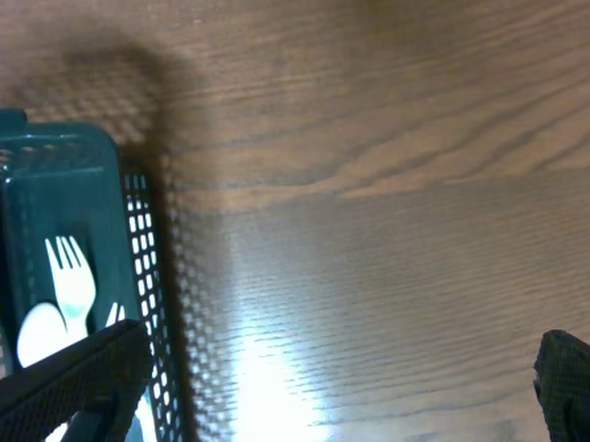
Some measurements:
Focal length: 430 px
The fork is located 26.2 centimeters from the end effector's fingertips.
